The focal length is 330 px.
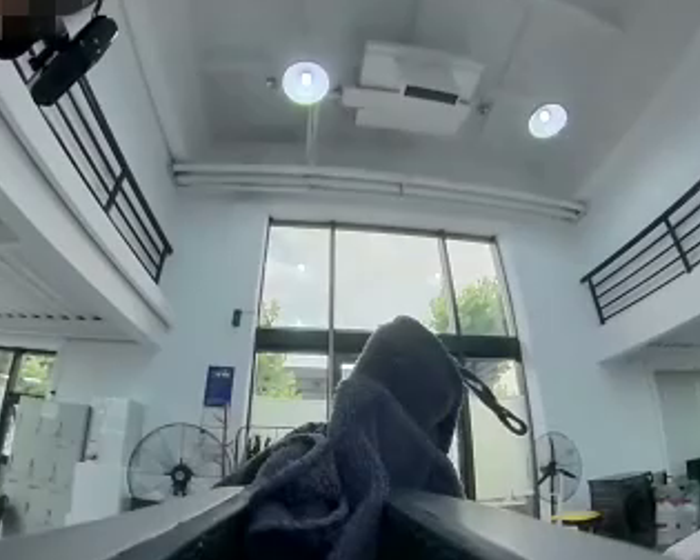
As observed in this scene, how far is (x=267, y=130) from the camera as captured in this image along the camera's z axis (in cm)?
497.2

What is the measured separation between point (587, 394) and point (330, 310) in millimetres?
3679

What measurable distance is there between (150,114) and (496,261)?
203.62 inches

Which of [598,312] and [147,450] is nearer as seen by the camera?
[147,450]

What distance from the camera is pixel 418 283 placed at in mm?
4677

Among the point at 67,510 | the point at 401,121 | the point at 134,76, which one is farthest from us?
the point at 401,121

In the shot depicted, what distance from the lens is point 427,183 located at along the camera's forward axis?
182.67 inches

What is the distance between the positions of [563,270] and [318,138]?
14.128 ft

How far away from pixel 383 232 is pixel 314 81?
2.32 metres

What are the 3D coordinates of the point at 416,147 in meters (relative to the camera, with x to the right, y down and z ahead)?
(1.079, -2.133, 5.274)

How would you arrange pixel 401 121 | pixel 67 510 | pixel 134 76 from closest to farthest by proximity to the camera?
pixel 67 510
pixel 134 76
pixel 401 121

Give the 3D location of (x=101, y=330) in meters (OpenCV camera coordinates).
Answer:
(-2.874, 0.515, 3.233)

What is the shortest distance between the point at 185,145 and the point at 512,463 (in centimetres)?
585.9

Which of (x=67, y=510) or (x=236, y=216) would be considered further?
(x=236, y=216)

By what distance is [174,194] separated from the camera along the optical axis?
4315mm

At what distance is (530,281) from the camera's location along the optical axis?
4.68 metres

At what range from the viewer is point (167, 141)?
389.8 cm

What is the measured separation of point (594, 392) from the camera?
3.90 meters

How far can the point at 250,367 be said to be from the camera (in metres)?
3.48

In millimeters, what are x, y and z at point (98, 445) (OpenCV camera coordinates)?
(-2407, 1543, 2439)

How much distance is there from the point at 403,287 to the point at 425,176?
6.036ft

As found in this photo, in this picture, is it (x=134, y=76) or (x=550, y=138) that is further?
(x=550, y=138)

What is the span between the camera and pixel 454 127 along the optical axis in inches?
167.09
